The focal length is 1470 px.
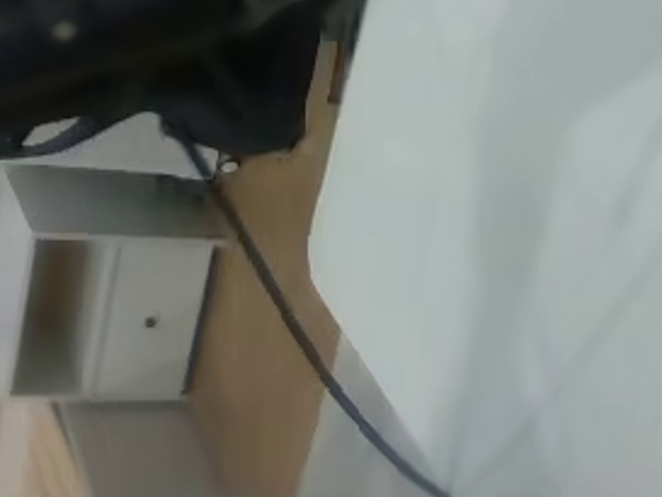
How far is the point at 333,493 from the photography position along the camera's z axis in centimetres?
177.7

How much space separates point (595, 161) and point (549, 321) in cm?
7.3

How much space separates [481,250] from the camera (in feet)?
2.216

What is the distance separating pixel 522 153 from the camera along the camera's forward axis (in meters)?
0.643

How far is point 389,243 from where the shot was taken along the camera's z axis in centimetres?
76.6

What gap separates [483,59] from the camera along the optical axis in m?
0.677

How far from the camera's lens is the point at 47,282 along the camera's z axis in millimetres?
3866

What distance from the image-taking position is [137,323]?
13.017 ft

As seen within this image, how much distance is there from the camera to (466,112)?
69.1 cm

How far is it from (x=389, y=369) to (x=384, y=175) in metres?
0.102

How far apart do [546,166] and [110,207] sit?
3334mm

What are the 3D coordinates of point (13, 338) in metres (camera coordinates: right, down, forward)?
(-0.839, 0.237, 3.954)

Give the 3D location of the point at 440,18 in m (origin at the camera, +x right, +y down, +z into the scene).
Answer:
(0.054, -0.113, 0.720)

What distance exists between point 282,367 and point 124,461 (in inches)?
27.35

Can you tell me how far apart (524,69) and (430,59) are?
0.308 feet

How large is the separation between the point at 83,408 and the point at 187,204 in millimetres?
625

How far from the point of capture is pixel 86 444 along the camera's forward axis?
3881 mm

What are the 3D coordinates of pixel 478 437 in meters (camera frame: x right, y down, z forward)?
(0.068, 0.086, 0.673)
